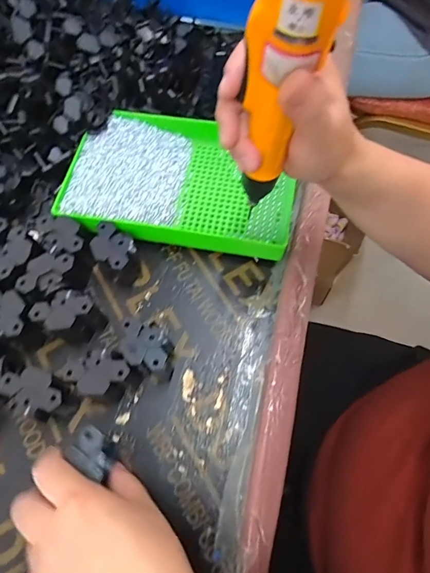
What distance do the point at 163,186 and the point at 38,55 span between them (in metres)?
0.19

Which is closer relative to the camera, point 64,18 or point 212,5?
point 64,18

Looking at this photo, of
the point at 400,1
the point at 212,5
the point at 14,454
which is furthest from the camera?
the point at 400,1

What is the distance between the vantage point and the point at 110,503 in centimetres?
24.8

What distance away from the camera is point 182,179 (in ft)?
1.44

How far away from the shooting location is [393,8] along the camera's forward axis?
2.614 ft

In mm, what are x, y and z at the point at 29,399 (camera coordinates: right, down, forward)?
(-157, 96, 329)

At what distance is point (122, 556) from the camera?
22.7cm

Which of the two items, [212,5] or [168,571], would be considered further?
[212,5]

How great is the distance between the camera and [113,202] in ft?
1.35

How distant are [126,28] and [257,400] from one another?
45.3cm

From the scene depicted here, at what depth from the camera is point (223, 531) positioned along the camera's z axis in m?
0.32

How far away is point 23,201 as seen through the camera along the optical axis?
17.35 inches

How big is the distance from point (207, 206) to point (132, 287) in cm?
12.0

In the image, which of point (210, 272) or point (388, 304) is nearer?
point (210, 272)

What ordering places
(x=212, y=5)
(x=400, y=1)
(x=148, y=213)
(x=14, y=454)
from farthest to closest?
(x=400, y=1), (x=212, y=5), (x=148, y=213), (x=14, y=454)

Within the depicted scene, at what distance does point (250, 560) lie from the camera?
0.30 metres

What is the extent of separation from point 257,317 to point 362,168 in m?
0.17

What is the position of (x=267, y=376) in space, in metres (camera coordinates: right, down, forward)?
(0.048, 0.083, 0.358)

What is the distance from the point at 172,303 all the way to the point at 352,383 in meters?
0.25

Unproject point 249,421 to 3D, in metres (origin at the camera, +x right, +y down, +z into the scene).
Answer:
(0.031, 0.120, 0.346)

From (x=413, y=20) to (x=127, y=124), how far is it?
694mm

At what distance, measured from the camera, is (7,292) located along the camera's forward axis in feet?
1.19
